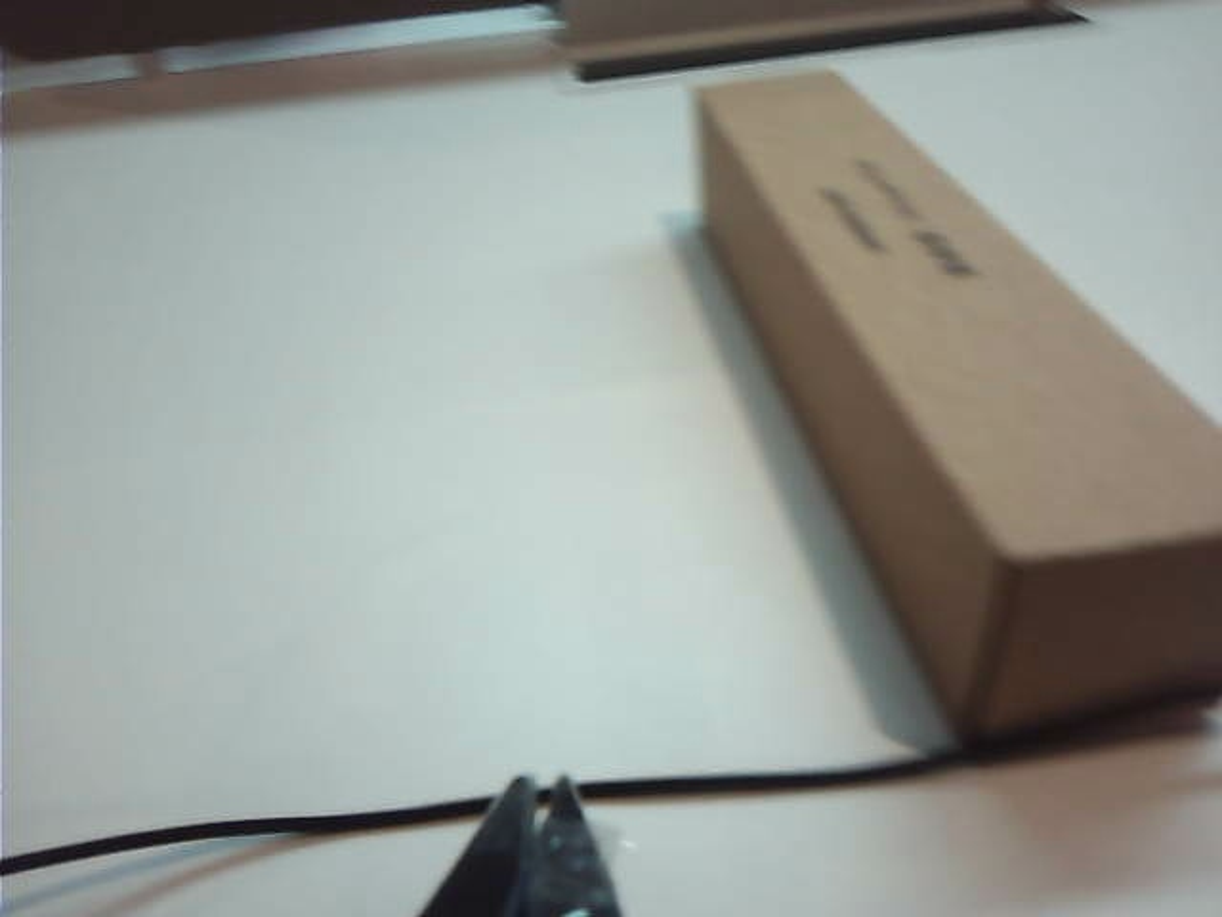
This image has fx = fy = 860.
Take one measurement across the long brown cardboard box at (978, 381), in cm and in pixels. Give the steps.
Physical size ≈ 8.6 cm
Opposite edges: (822, 460), (1100, 320)
Size in pixels = √((1100 - 822)² + (460 - 320)²) = 311 px
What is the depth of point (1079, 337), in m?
0.225
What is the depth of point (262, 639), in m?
0.253
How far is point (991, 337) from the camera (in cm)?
22.8
